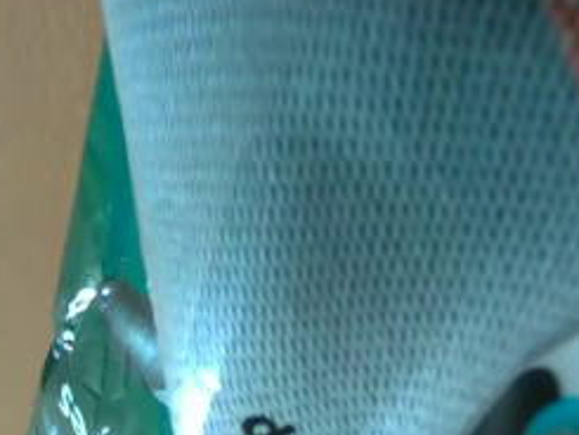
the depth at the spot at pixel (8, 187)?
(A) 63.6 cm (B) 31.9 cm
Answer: B
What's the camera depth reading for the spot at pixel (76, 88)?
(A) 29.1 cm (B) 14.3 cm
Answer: A
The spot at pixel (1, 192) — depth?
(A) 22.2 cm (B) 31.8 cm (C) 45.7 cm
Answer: B
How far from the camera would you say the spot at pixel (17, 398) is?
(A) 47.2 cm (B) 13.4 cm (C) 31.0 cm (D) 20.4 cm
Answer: A
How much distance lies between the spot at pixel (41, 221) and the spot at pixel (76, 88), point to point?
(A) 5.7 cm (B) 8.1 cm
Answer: B
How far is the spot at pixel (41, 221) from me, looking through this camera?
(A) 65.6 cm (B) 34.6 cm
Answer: B
